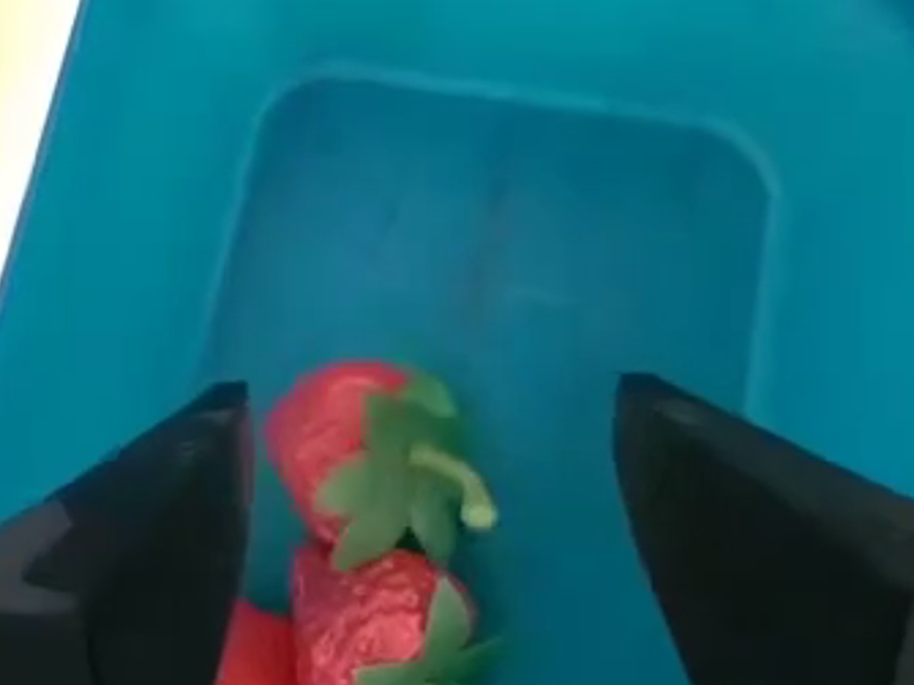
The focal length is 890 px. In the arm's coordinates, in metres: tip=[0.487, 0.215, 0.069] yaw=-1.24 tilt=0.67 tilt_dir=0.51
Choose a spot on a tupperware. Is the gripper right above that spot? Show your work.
Tupperware: pixel (557, 91)
Spot straight below the gripper: (442, 450)
Offset right in the image ≈ 0.026 m
Offset up in the image ≈ 0.073 m
Image right, in the arm's axes = (cos(yaw), sin(yaw)) = (cos(-1.24), sin(-1.24)) = (0.325, -0.946)
Image up, in the arm's axes = (-sin(yaw), cos(yaw)) = (0.946, 0.325)
Move = offset right * image right + offset up * image up = 0.026 * (0.325, -0.946) + 0.073 * (0.946, 0.325) = (0.078, -0.001) m
Goal = tip + move = (0.487, 0.215) + (0.078, -0.001) = (0.565, 0.214) m
Length of the move = sqrt(0.078^2 + (-0.001)^2) = 0.078 m
Lined up (within 0.02 m)? 0.078 >= 0.02, so no
